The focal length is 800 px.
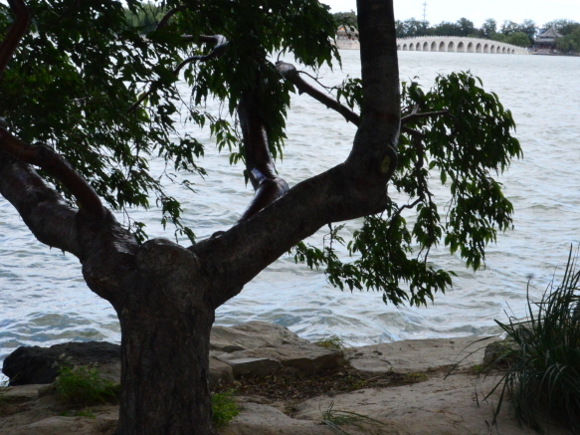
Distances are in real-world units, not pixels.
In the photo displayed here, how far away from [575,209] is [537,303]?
18.9 meters

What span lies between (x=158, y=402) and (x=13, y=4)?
91.8 inches

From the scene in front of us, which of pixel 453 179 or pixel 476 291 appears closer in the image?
pixel 453 179

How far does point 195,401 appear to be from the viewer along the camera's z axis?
400 cm

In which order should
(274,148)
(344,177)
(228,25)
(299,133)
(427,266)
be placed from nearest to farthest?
(344,177) → (228,25) → (274,148) → (427,266) → (299,133)

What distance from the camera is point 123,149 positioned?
7097 mm

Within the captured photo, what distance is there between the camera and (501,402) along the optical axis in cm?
546

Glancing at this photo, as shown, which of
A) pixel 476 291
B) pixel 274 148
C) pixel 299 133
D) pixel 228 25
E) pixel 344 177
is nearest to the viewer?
pixel 344 177

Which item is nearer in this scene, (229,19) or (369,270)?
(229,19)

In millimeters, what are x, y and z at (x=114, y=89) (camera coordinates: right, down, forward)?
(-1188, -870, 5372)

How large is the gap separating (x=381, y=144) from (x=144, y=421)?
1954 millimetres

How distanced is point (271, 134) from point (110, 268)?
2084 mm

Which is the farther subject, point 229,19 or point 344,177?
point 229,19

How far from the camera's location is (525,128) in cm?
4034

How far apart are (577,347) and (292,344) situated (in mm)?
3579

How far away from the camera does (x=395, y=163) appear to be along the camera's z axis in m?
4.51

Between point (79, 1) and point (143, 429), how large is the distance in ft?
8.51

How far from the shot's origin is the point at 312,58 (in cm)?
541

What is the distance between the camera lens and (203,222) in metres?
19.1

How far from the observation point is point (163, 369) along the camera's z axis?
156 inches

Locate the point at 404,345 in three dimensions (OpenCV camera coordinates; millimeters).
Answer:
(1371, 1542, 9707)

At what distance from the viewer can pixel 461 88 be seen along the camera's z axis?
627 cm

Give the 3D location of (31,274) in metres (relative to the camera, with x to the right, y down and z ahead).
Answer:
(-5.23, 1.15, 15.96)
